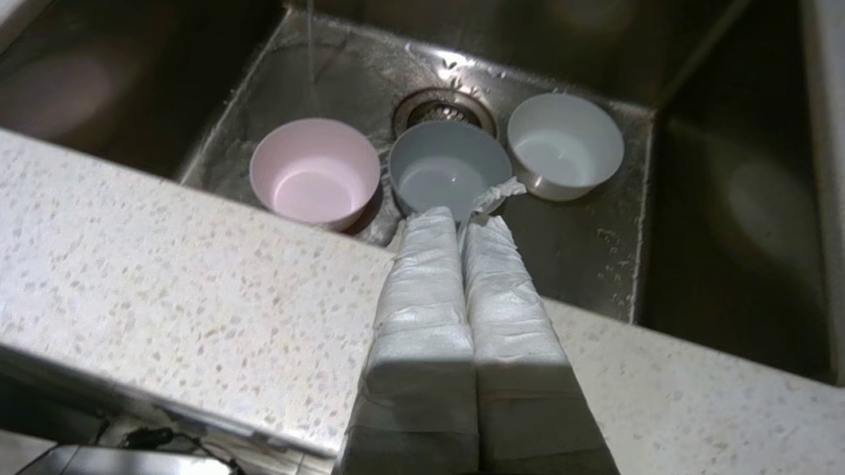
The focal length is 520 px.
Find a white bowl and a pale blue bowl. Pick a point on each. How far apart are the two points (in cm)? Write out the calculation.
White bowl: at (565, 146), depth ≈ 55.9 cm
Pale blue bowl: at (448, 167), depth ≈ 54.2 cm
Offset across the image ≈ 13.2 cm
Depth offset = 55.9 − 54.2 = 1.7 cm
Distance = √(offset across the image² + depth offset²) = √(13.2² + 1.7²) = 13.3 cm
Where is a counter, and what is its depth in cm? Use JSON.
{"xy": [132, 272], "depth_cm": 24.0}
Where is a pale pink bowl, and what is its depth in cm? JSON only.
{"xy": [314, 171], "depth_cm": 53.0}
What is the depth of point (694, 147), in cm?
48.6
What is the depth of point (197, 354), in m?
0.226
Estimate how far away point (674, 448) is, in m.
0.219
